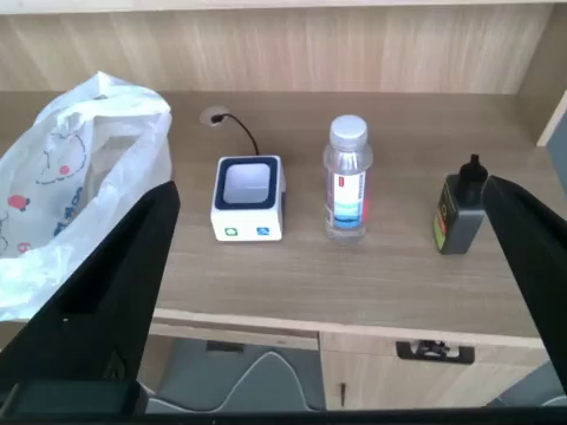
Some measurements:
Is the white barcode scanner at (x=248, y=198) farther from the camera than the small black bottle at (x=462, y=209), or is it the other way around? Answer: The white barcode scanner
